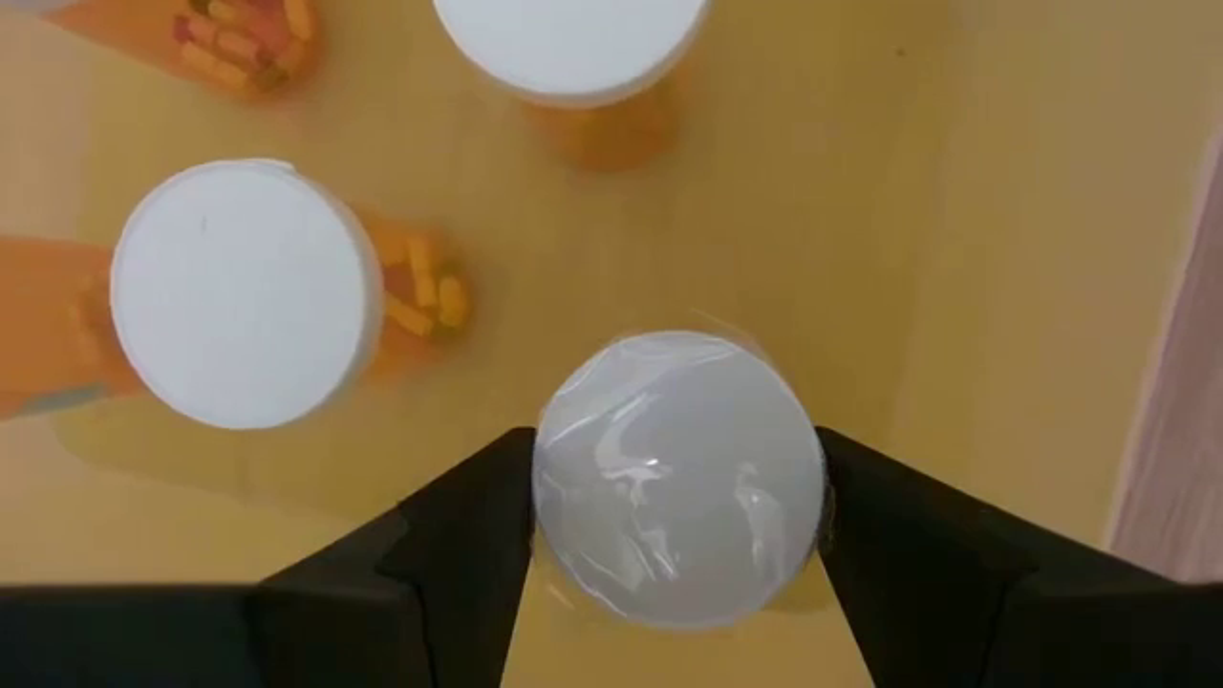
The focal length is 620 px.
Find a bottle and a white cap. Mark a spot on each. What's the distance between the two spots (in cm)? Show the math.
Bottle: pixel (583, 54), depth ≈ 9.4 cm
White cap: pixel (243, 270), depth ≈ 10.0 cm
Difference in the image plane ≈ 6.4 cm
Depth difference = 10.0 - 9.4 = 0.6 cm
Total distance = √(difference in the image plane² + depth difference²) = √(6.4² + 0.6²) = 6.4 cm
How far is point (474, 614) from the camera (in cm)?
7.4
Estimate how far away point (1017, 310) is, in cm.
15.8
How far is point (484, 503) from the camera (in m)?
0.078
